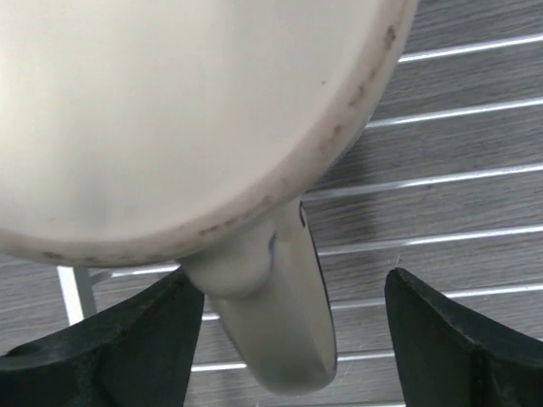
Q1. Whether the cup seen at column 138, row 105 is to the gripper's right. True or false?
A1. False

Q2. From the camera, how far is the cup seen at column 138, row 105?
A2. 65 millimetres

